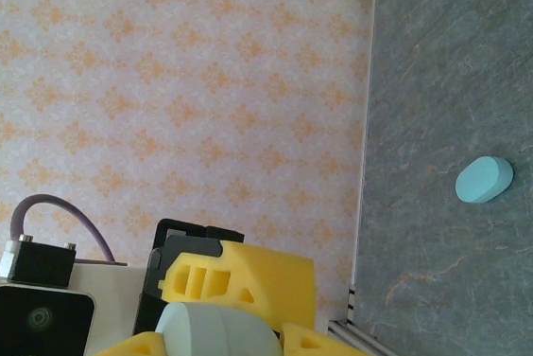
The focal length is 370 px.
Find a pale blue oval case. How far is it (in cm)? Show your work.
Location: (486, 178)
Edges: (471, 164), (496, 195)
Size in pixels = √((496 − 471)² + (195 − 164)²) = 40 px
Real size ≈ 4.3 cm
Distance = focal length × real size / size in pixels = 370 × 4.3 / 40 = 39.8 cm
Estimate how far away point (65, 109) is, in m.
0.662
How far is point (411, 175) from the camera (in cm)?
55.2
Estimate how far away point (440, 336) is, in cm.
47.4
